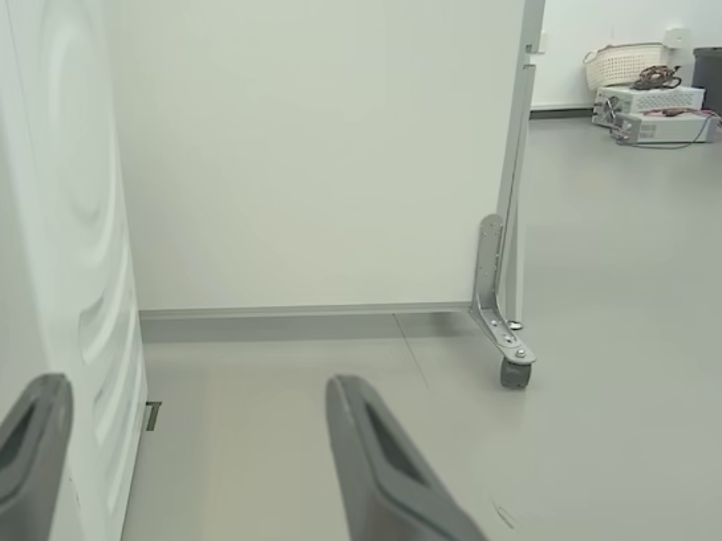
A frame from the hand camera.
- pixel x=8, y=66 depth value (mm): 431
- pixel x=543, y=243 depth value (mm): 1802
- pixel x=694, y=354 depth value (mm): 1242
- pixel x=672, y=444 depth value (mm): 987
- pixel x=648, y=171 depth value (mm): 2519
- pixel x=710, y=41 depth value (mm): 3381
